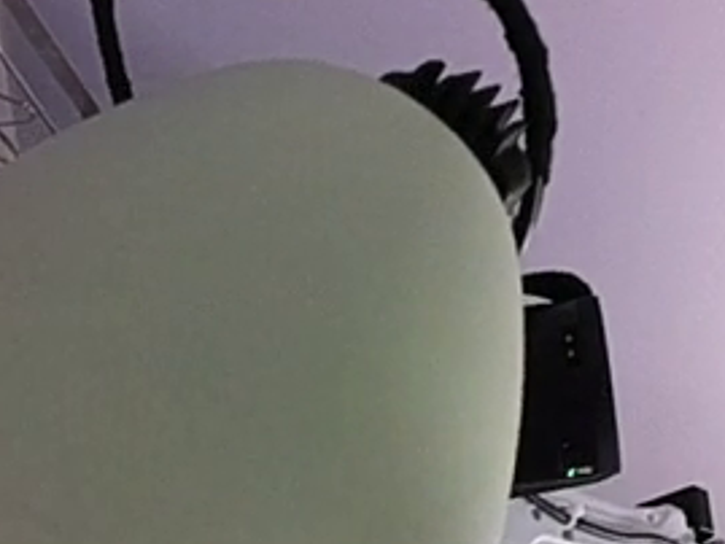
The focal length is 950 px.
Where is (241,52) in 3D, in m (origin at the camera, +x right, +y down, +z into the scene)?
(-0.091, -0.164, 0.698)

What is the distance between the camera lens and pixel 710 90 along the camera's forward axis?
673mm

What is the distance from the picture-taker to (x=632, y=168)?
2.287ft

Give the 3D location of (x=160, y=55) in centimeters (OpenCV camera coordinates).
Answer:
(-15.4, -16.5, 70.5)

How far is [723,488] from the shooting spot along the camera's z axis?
76.6 cm

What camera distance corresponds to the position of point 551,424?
0.998 feet

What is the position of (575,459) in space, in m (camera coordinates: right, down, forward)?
(0.070, 0.061, 0.303)

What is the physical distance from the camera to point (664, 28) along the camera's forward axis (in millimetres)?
663

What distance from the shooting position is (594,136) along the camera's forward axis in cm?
69.3

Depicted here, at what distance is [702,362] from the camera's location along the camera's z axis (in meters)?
0.735

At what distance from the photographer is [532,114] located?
190 millimetres

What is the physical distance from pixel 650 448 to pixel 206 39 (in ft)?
1.594

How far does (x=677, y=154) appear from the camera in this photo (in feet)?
2.264
